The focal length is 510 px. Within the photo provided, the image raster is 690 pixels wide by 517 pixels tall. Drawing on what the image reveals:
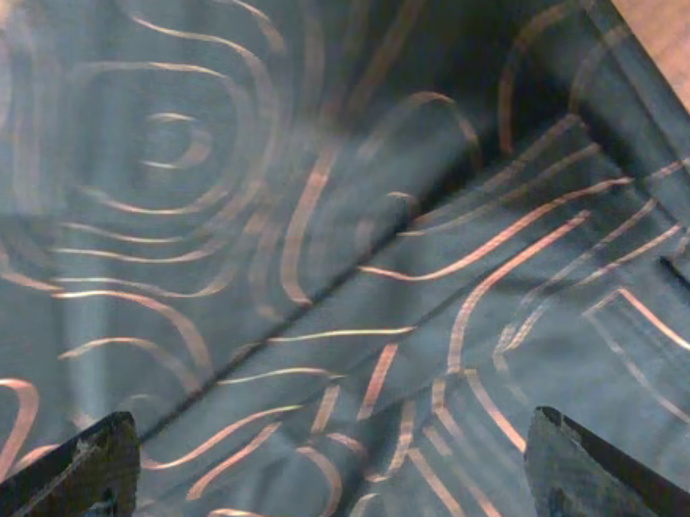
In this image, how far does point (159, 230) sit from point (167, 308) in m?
0.034

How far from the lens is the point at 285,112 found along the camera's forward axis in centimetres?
18.0

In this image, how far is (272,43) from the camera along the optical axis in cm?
17.7

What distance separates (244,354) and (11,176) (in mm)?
139

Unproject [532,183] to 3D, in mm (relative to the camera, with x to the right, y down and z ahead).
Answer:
(55, -22, 152)

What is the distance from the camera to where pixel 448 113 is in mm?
162

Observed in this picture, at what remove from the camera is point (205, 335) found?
21.0cm

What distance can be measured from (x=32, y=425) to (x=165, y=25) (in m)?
0.212

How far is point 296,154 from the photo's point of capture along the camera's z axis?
0.182 meters

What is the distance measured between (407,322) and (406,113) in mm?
70

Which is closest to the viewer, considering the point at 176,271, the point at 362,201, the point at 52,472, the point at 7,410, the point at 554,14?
the point at 52,472

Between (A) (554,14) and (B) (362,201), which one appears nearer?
(A) (554,14)

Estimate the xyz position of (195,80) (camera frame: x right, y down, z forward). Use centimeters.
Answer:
(-5.6, -6.7, 19.0)

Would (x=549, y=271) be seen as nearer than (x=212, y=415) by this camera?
Yes

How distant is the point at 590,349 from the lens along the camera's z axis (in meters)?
0.161

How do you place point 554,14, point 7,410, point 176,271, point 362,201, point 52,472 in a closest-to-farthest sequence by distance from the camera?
point 52,472 < point 554,14 < point 362,201 < point 176,271 < point 7,410

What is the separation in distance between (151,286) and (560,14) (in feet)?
0.586

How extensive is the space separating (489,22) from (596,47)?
31 mm

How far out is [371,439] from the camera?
19.3cm

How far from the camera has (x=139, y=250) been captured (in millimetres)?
213

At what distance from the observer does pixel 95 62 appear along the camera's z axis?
20.3 centimetres

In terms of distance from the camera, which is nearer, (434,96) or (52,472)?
(52,472)

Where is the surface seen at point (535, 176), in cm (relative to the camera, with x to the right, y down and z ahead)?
(5.6, -2.4, 15.2)
